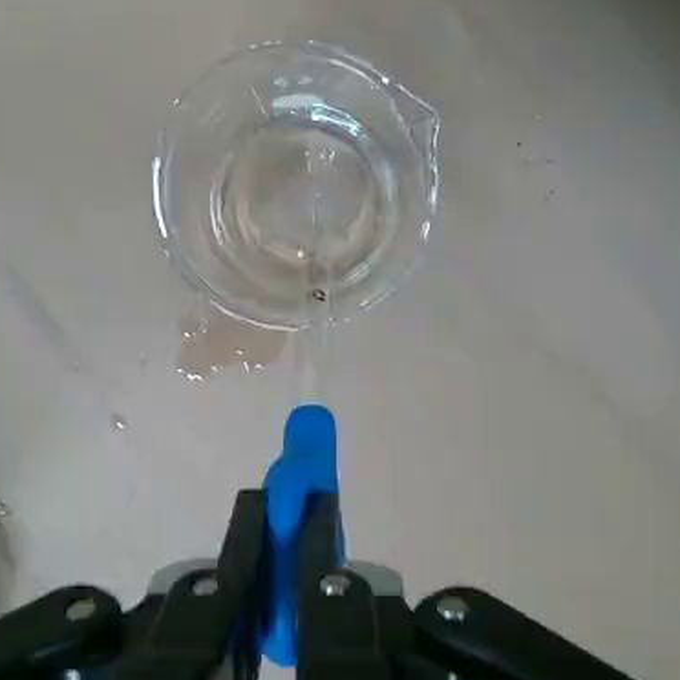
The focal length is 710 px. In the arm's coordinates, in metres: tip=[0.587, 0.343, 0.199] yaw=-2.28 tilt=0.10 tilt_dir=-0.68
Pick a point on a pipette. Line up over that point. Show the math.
Pipette: pixel (315, 359)
Spot straight below the gripper: (315, 382)
Error right in the picture ≈ -0.001 m
Error up in the picture ≈ 0.011 m
Picture right, in the arm's axes = (cos(yaw), sin(yaw)) = (cos(-2.28), sin(-2.28)) = (-0.651, -0.759)
Picture up, in the arm's axes = (-sin(yaw), cos(yaw)) = (0.759, -0.651)
Move = error right × picture right + error up × picture up = -0.001 × (-0.651, -0.759) + 0.011 × (0.759, -0.651) = (0.009, -0.006) m
Goal = tip + move = (0.587, 0.343) + (0.009, -0.006) = (0.596, 0.337) m
Length of the move = √(0.009² + (-0.006)²) = 0.011 m
Lined up to begin with (within 0.02 m)? 0.011 < 0.02, so yes
